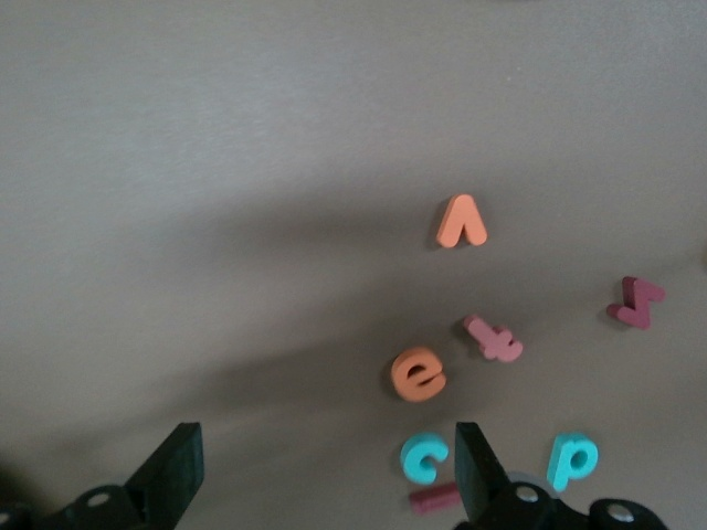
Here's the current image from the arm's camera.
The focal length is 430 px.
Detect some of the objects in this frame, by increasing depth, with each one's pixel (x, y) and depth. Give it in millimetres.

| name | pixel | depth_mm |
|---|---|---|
| blue letter c | [417, 453] | 223 |
| blue letter p | [573, 456] | 247 |

